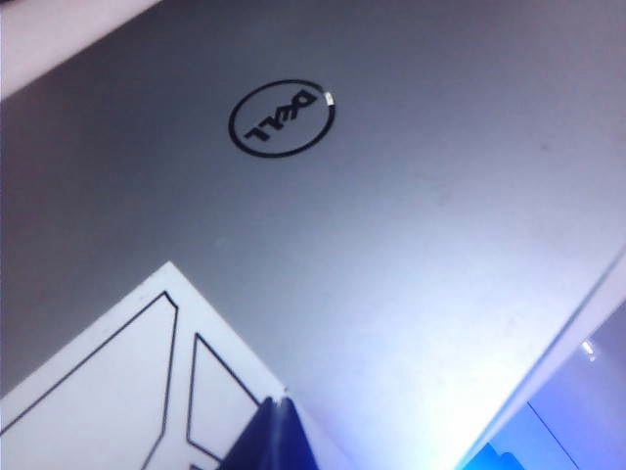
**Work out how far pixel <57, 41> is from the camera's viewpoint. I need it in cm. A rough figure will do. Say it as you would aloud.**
Twenty-two centimetres.

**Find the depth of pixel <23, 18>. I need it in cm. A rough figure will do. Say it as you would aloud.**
Twenty-two centimetres.

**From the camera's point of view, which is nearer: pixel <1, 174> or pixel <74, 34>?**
Pixel <1, 174>.

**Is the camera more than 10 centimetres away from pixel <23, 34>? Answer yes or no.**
Yes.

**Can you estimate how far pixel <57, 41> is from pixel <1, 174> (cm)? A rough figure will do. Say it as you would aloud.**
Nine centimetres.

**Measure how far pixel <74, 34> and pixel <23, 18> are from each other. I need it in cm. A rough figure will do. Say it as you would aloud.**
Three centimetres.

